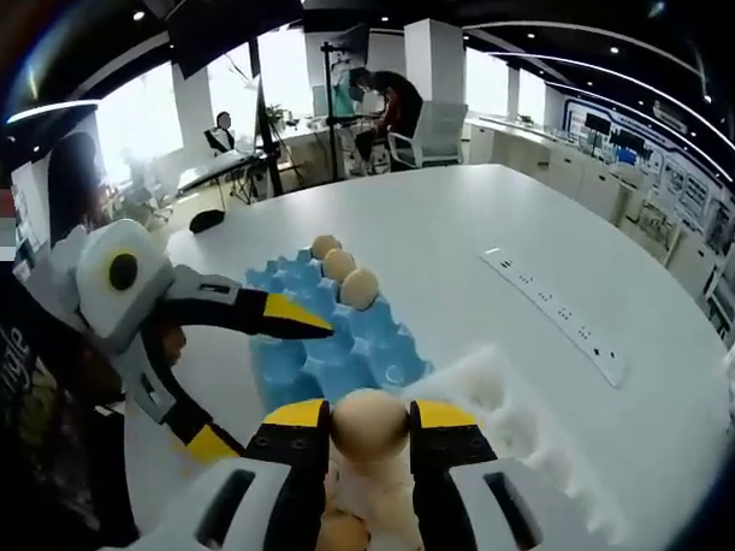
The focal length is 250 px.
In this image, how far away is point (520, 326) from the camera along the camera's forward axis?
268 mm

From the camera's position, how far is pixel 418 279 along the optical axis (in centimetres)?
34.4

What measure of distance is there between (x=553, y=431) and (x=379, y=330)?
0.647ft

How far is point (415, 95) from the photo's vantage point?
162.0 cm

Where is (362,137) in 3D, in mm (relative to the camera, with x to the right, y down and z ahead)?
(-43, -1199, 1975)

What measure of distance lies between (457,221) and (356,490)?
0.465 m

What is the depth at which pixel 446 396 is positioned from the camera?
7.15 inches

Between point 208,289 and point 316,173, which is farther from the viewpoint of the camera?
point 316,173

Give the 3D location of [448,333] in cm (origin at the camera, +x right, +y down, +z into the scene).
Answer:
(9.1, 6.6, 27.1)

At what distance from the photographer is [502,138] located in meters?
2.386

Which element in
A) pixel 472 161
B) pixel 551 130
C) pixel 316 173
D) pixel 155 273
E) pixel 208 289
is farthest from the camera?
pixel 551 130

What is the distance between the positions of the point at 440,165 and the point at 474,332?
194.7 cm

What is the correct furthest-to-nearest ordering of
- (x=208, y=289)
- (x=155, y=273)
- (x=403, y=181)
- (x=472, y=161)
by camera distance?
(x=472, y=161)
(x=403, y=181)
(x=208, y=289)
(x=155, y=273)

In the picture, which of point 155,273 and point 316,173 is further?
point 316,173

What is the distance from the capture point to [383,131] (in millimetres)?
1905

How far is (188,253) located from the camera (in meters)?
0.445

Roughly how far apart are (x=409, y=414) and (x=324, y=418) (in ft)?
0.124

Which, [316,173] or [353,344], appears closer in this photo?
[353,344]

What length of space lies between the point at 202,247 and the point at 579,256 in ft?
2.556

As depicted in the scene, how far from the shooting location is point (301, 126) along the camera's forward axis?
2.377 metres

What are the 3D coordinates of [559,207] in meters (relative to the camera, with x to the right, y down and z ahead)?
(0.550, -0.200, 0.555)

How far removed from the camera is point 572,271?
34.2 cm

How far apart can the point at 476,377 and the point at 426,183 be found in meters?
0.569
